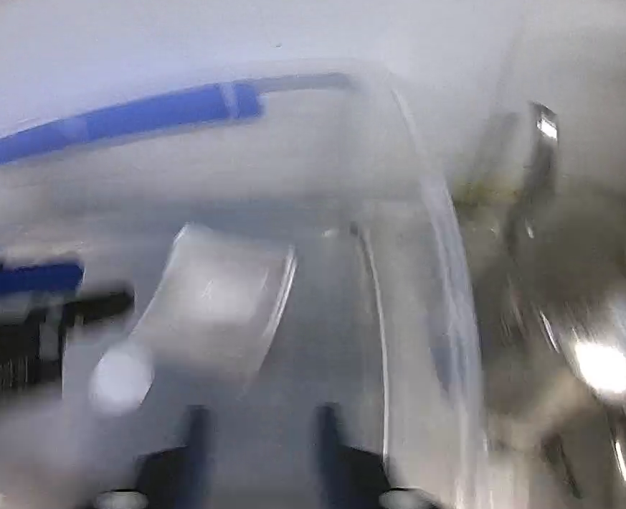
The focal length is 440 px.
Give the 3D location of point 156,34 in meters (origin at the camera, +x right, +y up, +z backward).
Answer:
(-0.099, 0.151, -0.257)

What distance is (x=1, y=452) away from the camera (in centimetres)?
30.9

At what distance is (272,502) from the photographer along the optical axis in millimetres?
288

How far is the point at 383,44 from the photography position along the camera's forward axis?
0.270 metres

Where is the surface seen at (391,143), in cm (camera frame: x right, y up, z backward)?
(6.7, 9.4, -35.9)

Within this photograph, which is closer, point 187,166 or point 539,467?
point 539,467

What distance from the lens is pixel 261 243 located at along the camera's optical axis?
370mm

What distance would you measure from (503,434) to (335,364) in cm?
14.3

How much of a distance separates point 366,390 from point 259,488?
109 millimetres

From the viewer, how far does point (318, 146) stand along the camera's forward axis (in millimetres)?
366

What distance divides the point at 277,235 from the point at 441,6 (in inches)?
9.01

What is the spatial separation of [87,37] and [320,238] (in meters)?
0.244

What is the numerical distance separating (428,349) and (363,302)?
0.063 metres

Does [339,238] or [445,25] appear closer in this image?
[445,25]

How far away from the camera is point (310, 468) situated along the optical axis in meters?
0.297

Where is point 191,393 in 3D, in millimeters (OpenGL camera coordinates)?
(-95, -109, -323)

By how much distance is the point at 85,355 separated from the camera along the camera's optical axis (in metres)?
0.344

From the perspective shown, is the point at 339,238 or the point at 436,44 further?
the point at 339,238

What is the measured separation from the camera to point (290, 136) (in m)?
0.358

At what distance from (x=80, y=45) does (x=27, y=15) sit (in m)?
0.047

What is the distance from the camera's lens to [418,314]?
1.110ft
